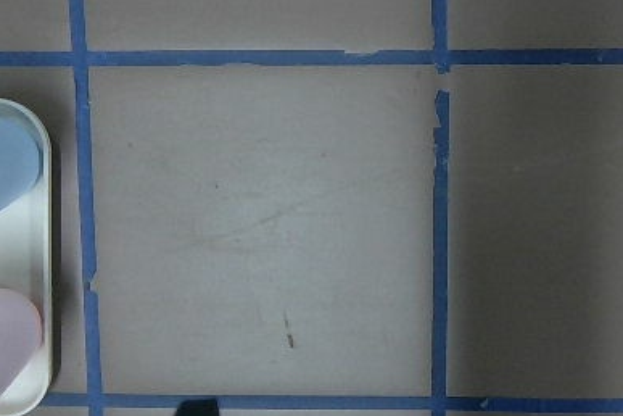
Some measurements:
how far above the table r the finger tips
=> The drop is 34.3 cm.
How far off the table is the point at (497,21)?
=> Its height is 0.0 cm.
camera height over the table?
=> It's 49.5 cm up.
